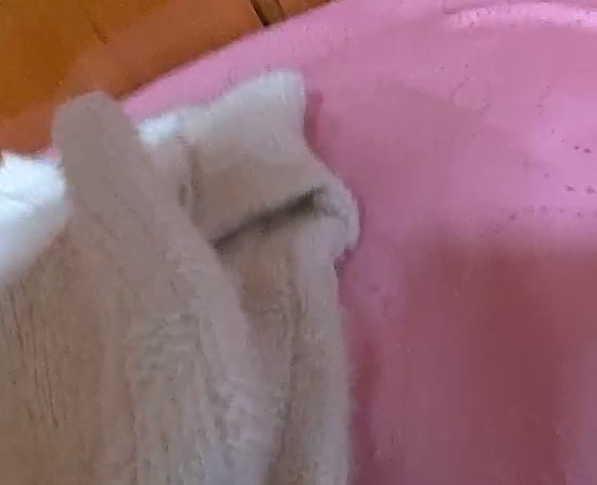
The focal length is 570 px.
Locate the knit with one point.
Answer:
(60, 392)

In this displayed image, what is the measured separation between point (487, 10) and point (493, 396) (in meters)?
0.318

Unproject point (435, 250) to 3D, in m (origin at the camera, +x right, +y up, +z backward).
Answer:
(0.053, -0.001, -0.216)

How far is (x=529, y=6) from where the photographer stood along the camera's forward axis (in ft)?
1.202

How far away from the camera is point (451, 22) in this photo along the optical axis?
379 mm

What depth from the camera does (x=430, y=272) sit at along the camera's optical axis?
208 mm

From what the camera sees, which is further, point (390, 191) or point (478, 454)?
point (390, 191)

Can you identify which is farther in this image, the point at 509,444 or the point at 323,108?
the point at 323,108

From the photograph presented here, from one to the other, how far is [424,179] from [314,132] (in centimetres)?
8.7

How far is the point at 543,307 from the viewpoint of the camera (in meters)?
0.178

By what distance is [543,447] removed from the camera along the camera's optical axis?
143mm

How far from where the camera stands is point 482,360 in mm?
171

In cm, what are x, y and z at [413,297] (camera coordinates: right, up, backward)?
(4.1, -1.8, -20.1)

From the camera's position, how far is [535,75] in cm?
29.1

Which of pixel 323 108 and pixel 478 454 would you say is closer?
pixel 478 454

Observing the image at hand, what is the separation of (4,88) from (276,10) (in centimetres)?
26.0

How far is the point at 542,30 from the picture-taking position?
13.06 inches

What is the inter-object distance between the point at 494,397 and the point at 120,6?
44.6cm
